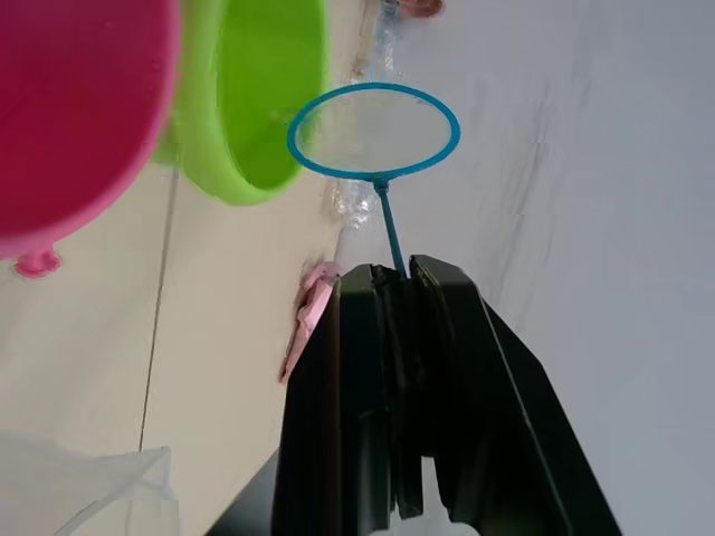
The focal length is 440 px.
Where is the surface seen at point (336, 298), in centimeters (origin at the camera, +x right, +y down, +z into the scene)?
(-0.4, 0.6, 7.3)

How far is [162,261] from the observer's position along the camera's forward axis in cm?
28.6

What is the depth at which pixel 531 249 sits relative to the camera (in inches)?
26.11

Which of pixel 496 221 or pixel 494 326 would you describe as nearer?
pixel 494 326

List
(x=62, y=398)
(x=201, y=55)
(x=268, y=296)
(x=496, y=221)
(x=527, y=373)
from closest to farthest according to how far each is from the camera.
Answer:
(x=527, y=373) < (x=201, y=55) < (x=62, y=398) < (x=268, y=296) < (x=496, y=221)

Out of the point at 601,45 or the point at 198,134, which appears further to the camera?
the point at 601,45

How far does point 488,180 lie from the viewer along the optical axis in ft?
2.198

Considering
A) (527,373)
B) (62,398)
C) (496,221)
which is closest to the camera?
(527,373)

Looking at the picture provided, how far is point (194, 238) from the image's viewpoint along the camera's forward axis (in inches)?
12.33

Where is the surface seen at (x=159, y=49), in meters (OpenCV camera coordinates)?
(-0.064, -0.068, 0.139)

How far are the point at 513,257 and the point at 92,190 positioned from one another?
2.053 ft

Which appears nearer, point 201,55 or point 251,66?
point 201,55

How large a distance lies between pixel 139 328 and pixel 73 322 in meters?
0.056

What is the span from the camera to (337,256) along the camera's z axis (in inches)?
25.55

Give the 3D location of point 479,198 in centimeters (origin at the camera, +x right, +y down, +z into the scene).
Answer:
(18.7, -10.0, 67.6)

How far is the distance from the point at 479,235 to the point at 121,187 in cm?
60.3

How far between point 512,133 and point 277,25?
1.645 ft

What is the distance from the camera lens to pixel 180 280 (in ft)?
1.013

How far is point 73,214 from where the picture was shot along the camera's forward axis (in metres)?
0.123

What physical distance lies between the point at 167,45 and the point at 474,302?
5.14 inches

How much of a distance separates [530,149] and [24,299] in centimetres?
64.0

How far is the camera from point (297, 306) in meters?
0.554

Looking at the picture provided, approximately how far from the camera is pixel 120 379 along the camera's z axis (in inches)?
10.68
